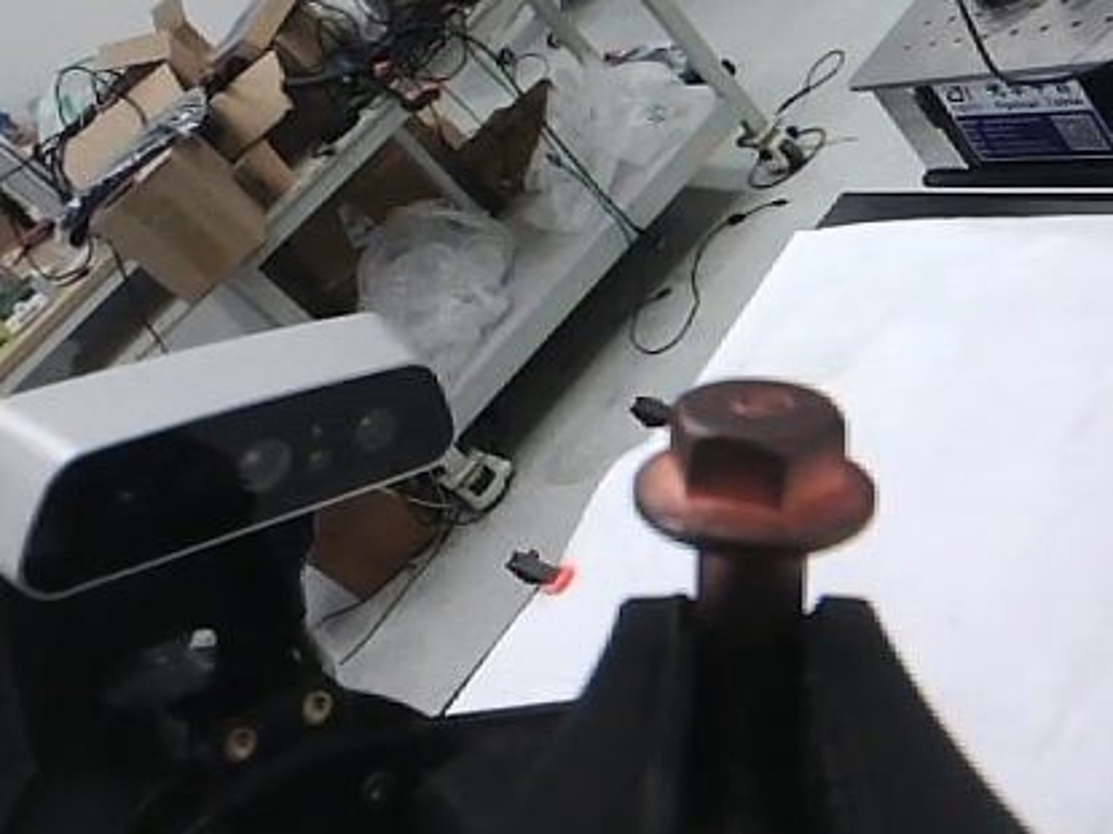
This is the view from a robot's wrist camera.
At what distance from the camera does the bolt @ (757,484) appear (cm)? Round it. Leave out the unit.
10
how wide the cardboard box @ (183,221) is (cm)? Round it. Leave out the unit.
18
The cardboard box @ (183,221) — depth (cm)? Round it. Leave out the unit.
194
